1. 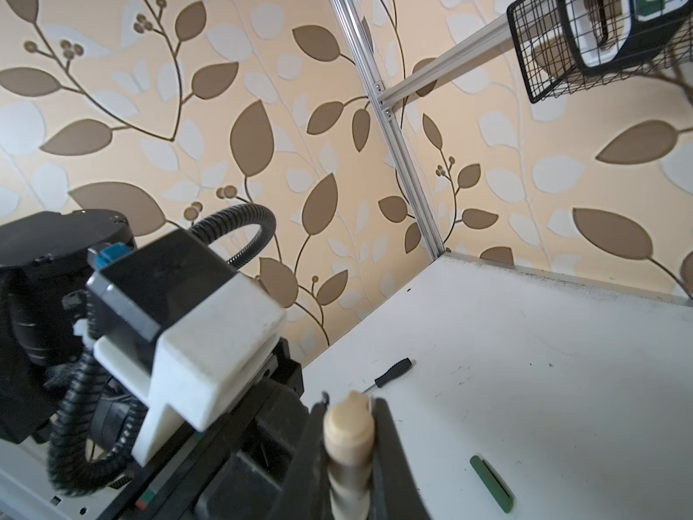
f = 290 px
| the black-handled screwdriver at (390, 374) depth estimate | 54 centimeters |
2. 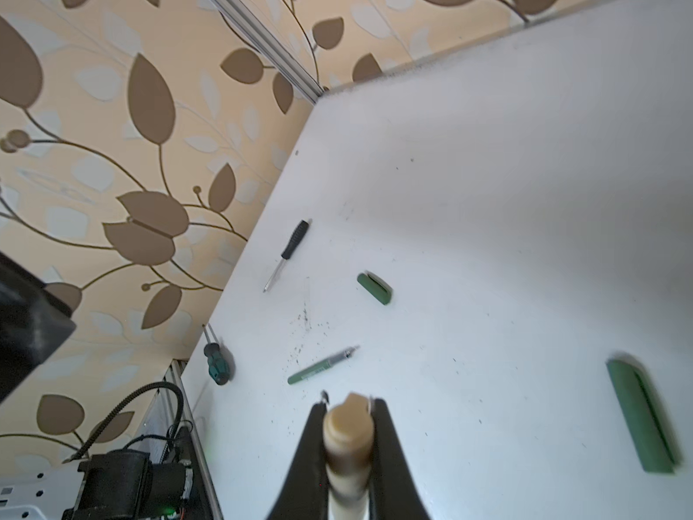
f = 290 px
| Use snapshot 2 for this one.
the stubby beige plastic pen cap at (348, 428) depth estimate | 7 centimeters |
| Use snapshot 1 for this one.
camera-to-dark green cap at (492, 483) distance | 34 centimeters |
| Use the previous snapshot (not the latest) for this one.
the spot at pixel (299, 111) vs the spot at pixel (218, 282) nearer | the spot at pixel (218, 282) |
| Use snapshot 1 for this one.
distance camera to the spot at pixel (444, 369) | 51 centimeters |
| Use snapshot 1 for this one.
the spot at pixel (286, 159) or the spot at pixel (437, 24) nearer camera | the spot at pixel (437, 24) |
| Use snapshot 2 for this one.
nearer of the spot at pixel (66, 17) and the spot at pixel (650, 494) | the spot at pixel (650, 494) |
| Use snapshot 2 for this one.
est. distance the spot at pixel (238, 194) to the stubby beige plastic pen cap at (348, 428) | 74 centimeters |
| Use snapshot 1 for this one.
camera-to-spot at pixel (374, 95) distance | 73 centimeters |
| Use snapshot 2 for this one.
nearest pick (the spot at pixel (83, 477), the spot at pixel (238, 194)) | the spot at pixel (83, 477) |
